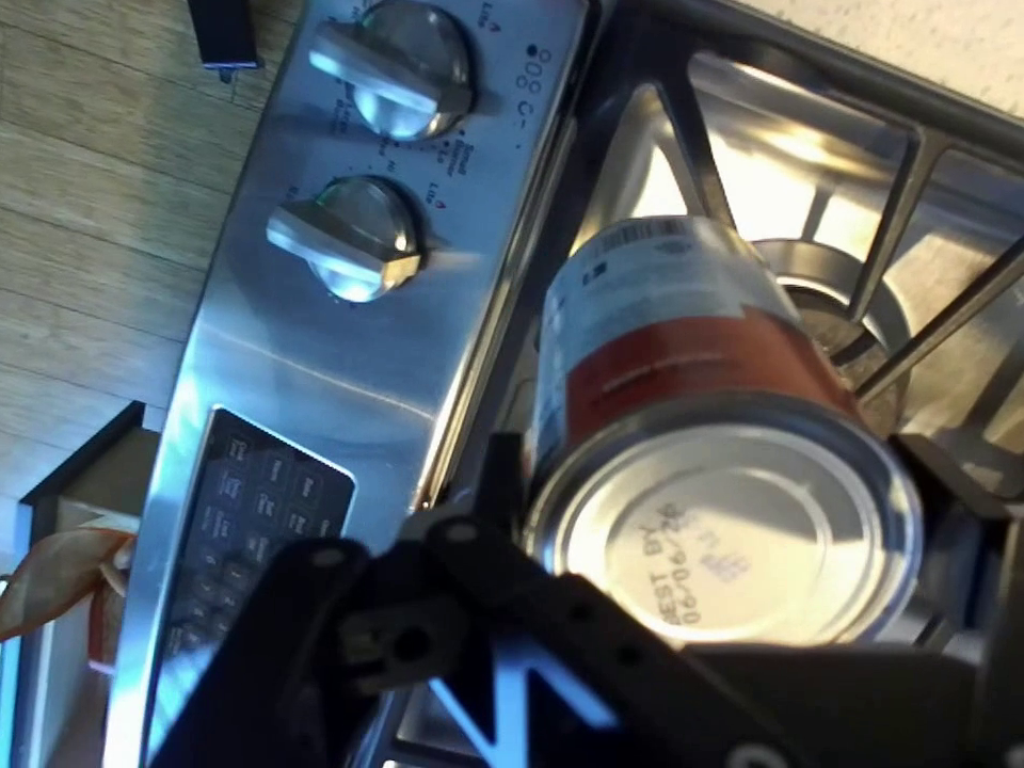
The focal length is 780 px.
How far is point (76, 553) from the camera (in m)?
1.055
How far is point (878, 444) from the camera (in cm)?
13.3
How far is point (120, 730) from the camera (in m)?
0.486
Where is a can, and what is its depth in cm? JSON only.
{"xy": [725, 497], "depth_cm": 13.8}
